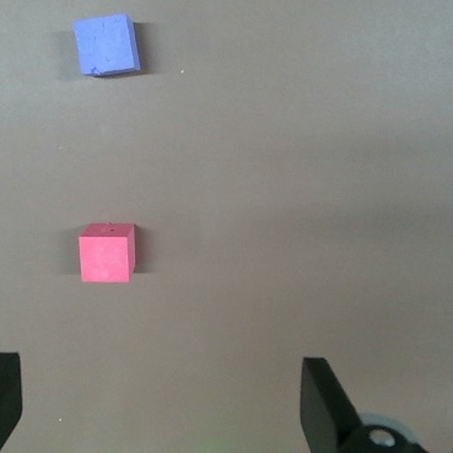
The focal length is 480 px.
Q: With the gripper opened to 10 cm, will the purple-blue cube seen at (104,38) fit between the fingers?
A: Yes
